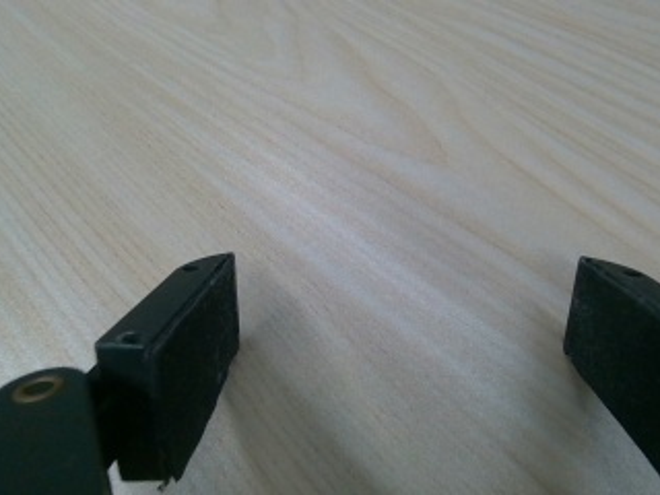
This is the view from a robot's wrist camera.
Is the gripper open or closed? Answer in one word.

Open

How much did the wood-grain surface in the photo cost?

Can't tell from the photo

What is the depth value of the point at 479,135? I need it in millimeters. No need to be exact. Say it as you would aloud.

One hundred thirty-six millimetres

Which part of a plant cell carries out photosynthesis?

The chloroplast

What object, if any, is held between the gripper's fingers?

Nothing

